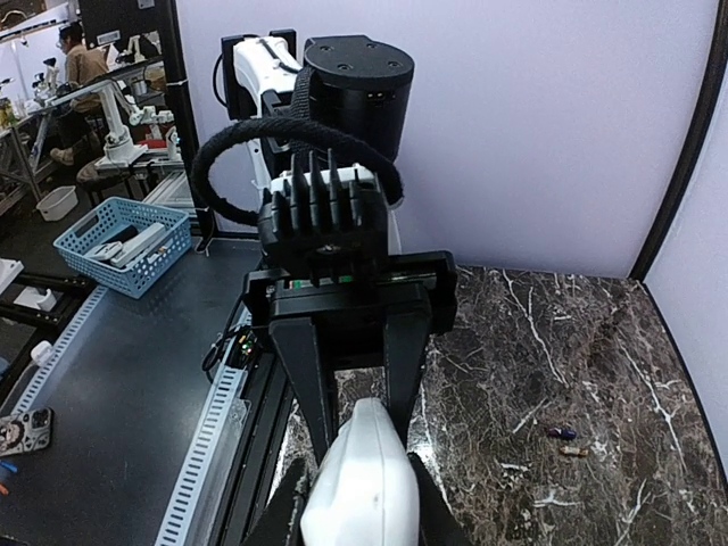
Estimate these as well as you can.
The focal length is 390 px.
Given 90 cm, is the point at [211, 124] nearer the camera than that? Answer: Yep.
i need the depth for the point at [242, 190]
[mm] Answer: Around 793 mm.
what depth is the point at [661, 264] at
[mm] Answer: Around 688 mm.
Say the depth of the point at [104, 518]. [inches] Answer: Around 14.8 in.
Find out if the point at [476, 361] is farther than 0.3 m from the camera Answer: Yep.
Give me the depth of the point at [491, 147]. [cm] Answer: Around 65.3 cm.
